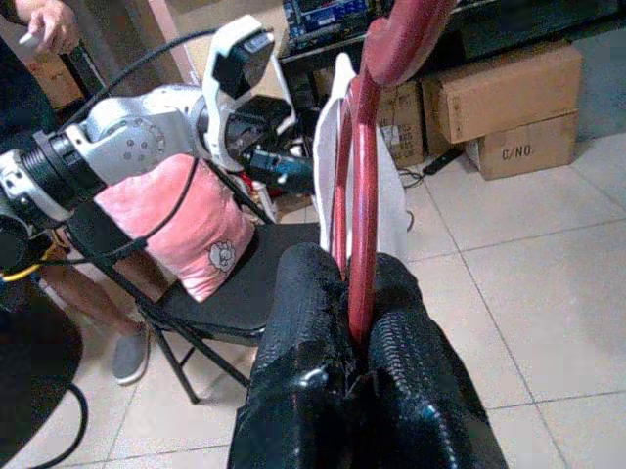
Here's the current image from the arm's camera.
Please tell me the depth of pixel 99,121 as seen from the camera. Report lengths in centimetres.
~32.2 centimetres
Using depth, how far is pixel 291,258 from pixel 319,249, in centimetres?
~0.8 centimetres
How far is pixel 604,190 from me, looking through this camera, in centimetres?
~125.7 centimetres
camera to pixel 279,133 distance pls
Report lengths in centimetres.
~32.3 centimetres
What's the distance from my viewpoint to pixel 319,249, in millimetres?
~94 millimetres
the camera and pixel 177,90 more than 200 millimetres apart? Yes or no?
yes
